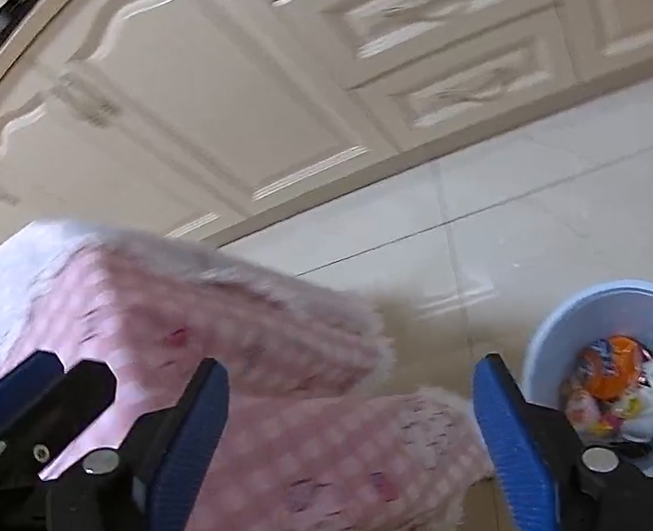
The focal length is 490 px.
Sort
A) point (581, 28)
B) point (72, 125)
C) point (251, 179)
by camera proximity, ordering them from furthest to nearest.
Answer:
1. point (251, 179)
2. point (72, 125)
3. point (581, 28)

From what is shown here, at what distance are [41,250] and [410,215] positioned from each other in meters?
0.81

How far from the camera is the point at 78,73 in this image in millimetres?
742

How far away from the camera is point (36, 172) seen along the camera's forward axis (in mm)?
963

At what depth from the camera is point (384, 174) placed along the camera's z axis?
108.0 centimetres

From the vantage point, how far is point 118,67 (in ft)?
2.45

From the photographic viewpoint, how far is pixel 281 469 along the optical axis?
0.27 meters

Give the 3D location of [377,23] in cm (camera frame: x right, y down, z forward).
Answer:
(7.8, -38.3, 71.2)

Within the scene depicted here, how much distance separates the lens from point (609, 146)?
83.7cm

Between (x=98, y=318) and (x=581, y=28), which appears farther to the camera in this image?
(x=581, y=28)

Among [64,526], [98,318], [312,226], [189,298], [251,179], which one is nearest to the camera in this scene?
[64,526]

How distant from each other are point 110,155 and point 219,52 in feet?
1.18

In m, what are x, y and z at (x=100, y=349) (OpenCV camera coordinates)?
(-0.129, 0.048, 0.256)

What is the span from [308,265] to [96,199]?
53.2cm

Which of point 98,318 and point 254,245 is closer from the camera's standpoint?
point 98,318

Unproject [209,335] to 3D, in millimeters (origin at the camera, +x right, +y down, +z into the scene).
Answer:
(-79, 48, 326)

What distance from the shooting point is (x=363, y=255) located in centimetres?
107.4

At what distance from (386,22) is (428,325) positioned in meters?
0.56

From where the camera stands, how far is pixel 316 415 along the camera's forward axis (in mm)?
314

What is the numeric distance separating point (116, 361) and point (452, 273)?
78.4cm

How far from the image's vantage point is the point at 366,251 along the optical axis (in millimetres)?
1072

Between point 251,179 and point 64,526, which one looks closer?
point 64,526

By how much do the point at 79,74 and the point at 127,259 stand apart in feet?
2.00
